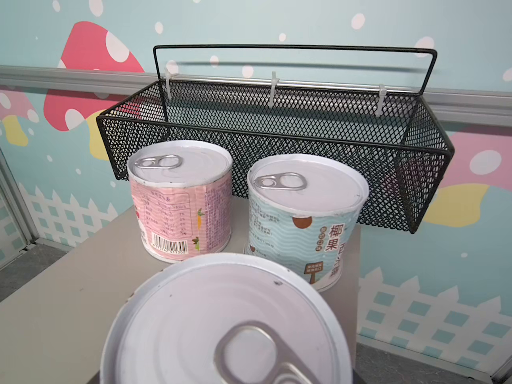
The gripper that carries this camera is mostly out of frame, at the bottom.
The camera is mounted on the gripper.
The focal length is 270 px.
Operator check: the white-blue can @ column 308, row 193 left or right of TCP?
right

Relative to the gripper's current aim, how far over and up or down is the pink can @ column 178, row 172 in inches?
1.2 inches to the left, then 1.4 inches up

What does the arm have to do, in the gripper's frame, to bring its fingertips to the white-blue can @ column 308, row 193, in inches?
2.0 inches to the right, then 1.3 inches up, then 3.5 inches forward

